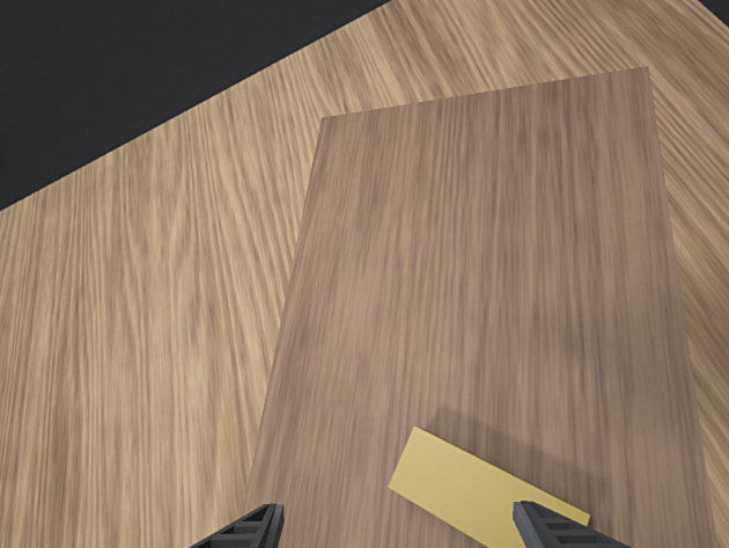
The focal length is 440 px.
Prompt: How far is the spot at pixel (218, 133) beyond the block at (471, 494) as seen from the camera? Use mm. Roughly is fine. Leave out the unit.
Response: 257

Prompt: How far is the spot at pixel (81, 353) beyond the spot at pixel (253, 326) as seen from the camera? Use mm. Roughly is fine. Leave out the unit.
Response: 57

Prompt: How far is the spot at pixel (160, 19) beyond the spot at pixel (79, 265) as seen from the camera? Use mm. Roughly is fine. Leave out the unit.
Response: 1734

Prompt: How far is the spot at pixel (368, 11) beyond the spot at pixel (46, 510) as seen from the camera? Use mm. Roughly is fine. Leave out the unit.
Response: 1318

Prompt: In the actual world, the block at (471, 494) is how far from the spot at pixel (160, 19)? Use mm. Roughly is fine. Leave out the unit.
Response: 2656

